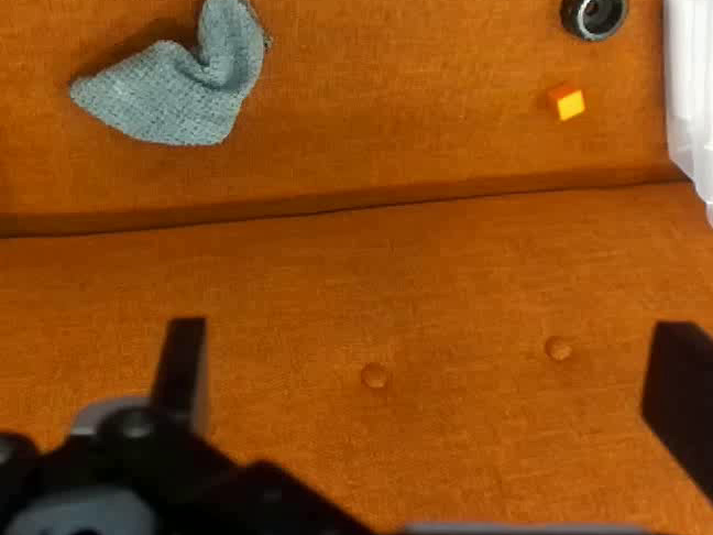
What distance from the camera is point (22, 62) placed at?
0.722 m

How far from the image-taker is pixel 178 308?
29.63 inches

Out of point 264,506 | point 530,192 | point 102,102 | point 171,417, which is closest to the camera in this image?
point 264,506

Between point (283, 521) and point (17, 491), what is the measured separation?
3.6 cm

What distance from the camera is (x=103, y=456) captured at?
0.108 meters

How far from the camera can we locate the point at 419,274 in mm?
802

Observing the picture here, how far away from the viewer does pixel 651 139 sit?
940 millimetres

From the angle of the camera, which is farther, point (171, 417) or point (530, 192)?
point (530, 192)

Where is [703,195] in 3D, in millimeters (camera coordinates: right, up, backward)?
(363, 76, -887)

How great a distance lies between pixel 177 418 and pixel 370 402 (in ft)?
1.886

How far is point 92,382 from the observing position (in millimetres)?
685

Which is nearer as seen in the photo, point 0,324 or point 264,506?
point 264,506

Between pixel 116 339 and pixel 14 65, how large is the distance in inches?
10.73

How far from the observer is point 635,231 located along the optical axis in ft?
2.856

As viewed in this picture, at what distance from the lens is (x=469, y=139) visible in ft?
2.896

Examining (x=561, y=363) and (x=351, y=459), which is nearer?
(x=351, y=459)

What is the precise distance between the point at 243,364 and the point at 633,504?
0.329 metres

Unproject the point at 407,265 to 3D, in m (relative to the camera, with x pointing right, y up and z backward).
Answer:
(0.049, 0.002, -0.811)

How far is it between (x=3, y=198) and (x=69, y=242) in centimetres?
7.8

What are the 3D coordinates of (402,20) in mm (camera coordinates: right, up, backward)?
(44, 243, -797)

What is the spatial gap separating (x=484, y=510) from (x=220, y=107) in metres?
0.406

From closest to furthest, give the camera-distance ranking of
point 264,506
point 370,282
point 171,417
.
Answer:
point 264,506
point 171,417
point 370,282

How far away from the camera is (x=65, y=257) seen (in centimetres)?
79.5
